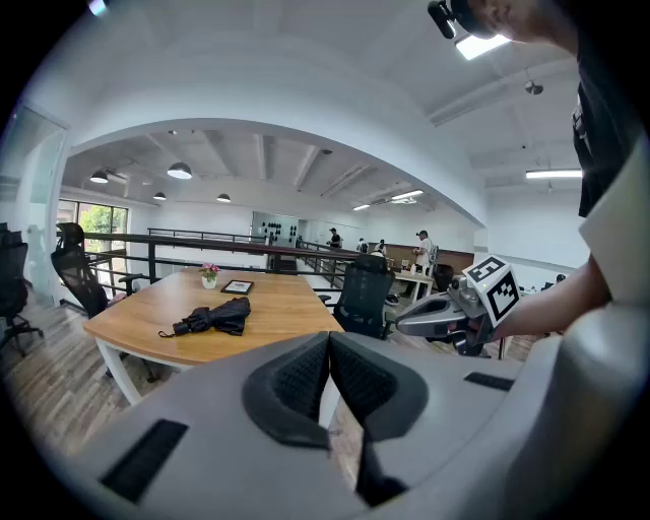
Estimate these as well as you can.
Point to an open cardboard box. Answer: I can't find the open cardboard box in this picture.
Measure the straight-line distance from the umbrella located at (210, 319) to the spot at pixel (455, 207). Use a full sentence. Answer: The 3D distance between the umbrella located at (210, 319) and the spot at pixel (455, 207) comes to 3.63m.
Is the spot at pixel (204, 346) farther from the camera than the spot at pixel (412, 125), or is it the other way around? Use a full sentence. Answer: Between the spot at pixel (204, 346) and the spot at pixel (412, 125), the one lying at greater depth is the spot at pixel (412, 125).
